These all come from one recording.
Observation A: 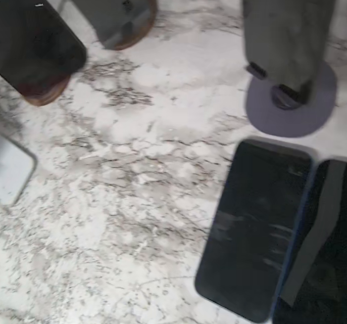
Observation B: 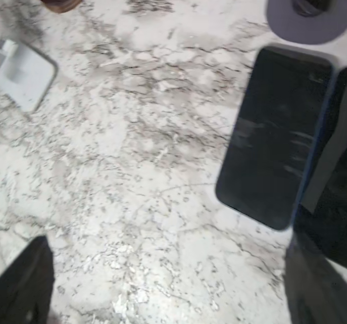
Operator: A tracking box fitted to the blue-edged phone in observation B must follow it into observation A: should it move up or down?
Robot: down
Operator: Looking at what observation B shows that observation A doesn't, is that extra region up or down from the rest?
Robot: down
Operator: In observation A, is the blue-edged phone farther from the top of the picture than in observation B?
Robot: yes
